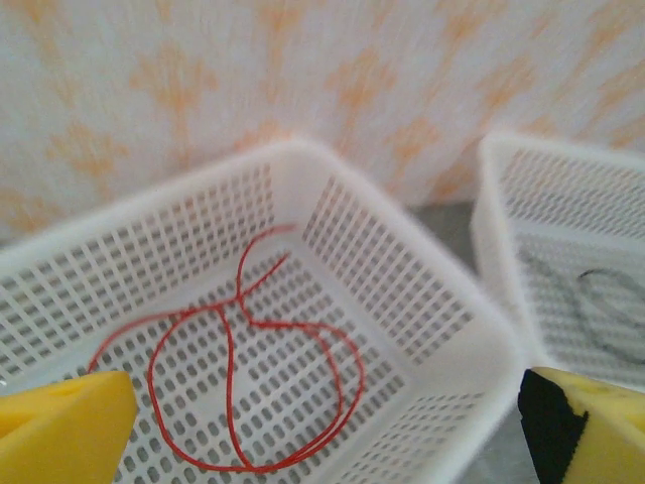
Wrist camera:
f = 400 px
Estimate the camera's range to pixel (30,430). 0.066m
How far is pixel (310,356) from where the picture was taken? 0.339m
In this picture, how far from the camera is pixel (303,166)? 0.349m
